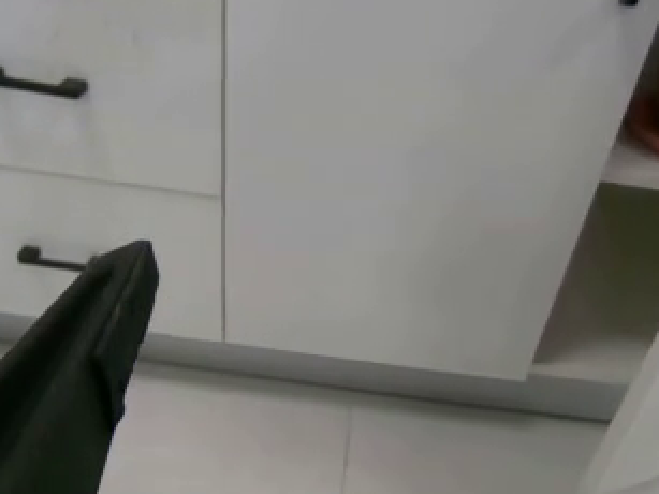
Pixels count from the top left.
how far apart the surface at [481, 183] and the surface at [359, 306]
(in mm) Approx. 208 mm
distance camera the surface at [174, 329]
(in mm) Approx. 874 mm
When you look at this photo, can you tell me which of the two, the surface at [342, 379] or the surface at [359, 306], is positioned farther away from the camera that took it? The surface at [342, 379]
